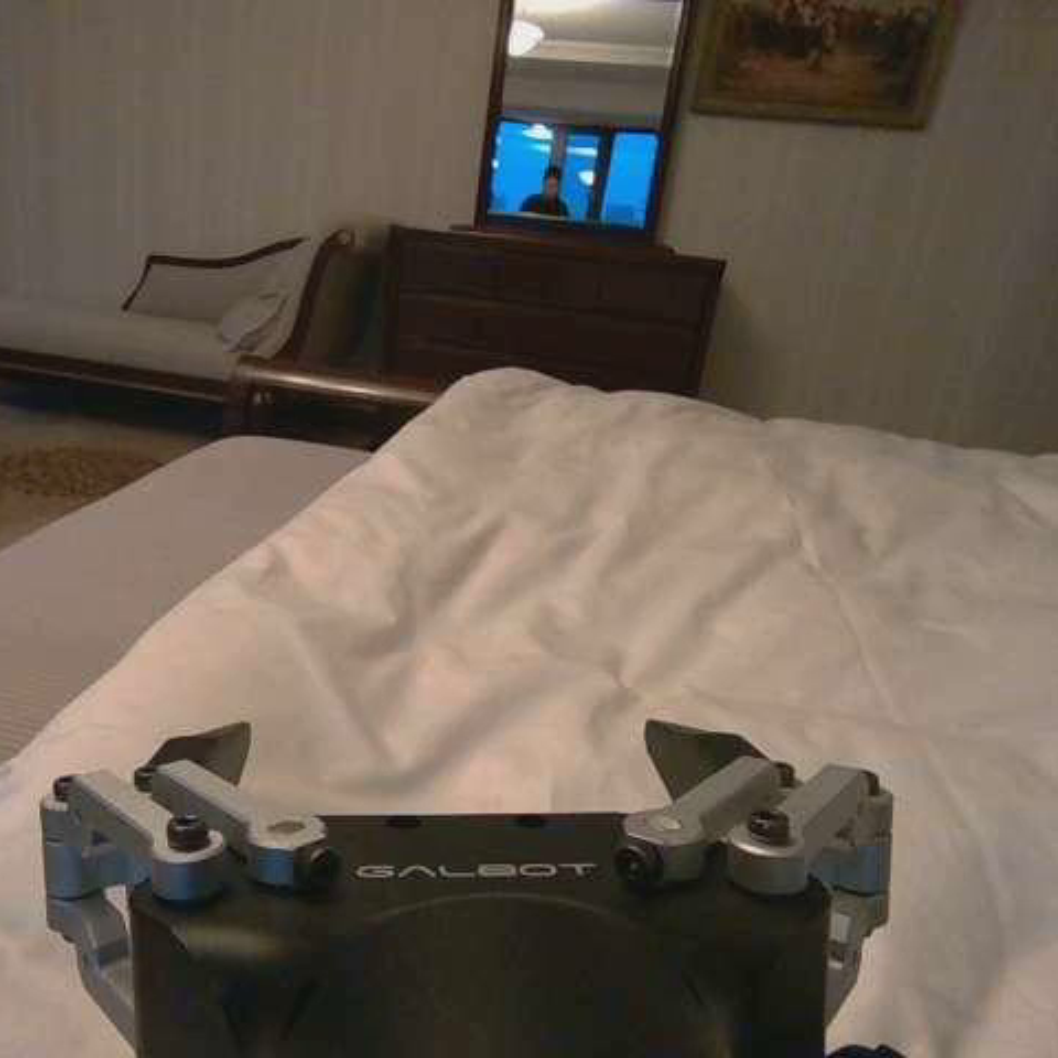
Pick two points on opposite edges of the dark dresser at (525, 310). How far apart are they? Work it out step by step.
True size: about 110.8 cm
Edge pixels: (386, 303), (710, 321)
Apparent size = sqrt((710 - 386)^2 + (321 - 303)^2) = 324 px
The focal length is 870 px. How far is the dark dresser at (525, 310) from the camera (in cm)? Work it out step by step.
Distance from the camera = focal length * true size / apparent size = 870 * 110.8 / 324 = 297.5 cm
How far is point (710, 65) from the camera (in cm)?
307.0
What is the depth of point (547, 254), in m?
2.939
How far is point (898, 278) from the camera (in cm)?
316.1
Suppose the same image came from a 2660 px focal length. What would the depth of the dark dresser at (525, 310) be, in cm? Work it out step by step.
Distance from the camera = focal length * true size / apparent size = 2660 * 110.8 / 324 = 909.7 cm
